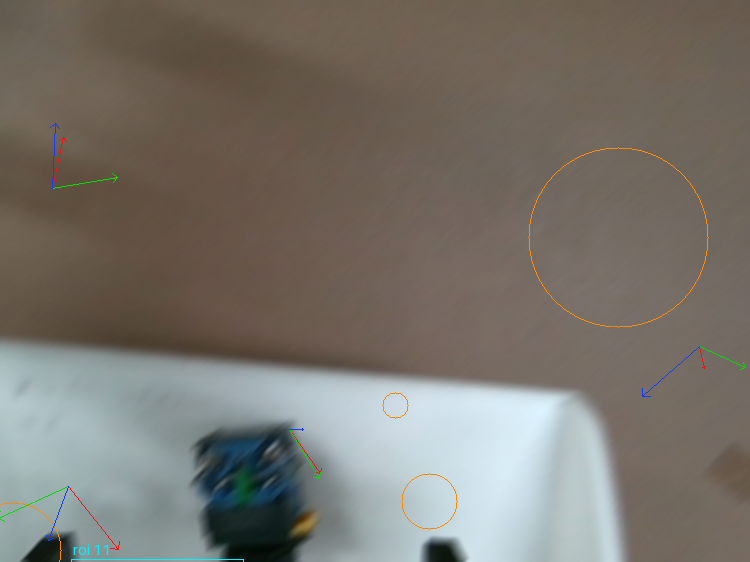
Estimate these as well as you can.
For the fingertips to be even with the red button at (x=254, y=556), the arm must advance 7.4cm.
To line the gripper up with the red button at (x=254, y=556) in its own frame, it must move 4.0cm down.
